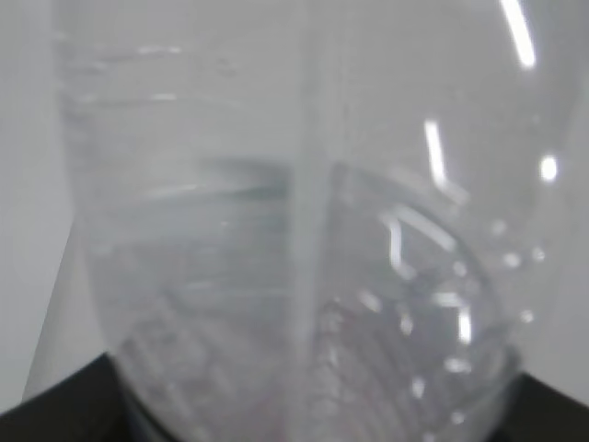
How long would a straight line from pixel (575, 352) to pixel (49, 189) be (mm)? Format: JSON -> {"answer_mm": 405}
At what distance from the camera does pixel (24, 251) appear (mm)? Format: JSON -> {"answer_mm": 343}
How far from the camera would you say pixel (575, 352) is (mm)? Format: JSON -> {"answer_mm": 307}
